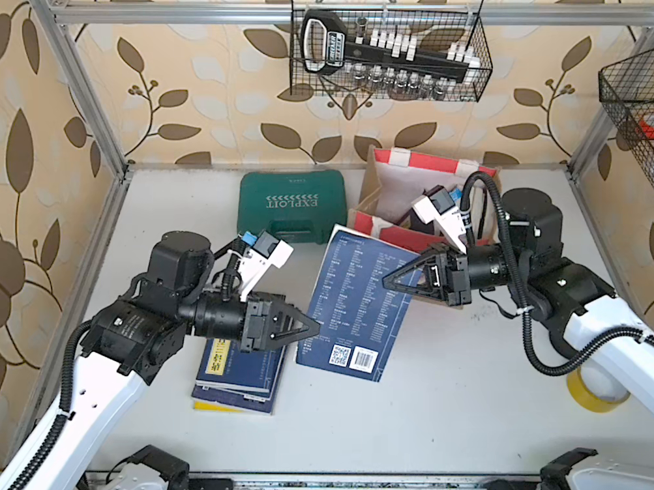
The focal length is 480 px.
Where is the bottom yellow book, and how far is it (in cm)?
(209, 406), 84.0 cm
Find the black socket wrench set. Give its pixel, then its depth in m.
(334, 46), 0.867 m
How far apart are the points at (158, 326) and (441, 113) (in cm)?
85.8
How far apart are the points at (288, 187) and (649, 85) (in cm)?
78.3
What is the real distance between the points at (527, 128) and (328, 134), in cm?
48.3
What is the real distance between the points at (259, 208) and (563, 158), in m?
0.787
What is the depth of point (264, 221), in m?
1.058
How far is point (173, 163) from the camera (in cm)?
125.4
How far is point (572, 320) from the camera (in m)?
0.530
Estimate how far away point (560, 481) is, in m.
0.648
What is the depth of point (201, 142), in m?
1.193
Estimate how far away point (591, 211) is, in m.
1.184
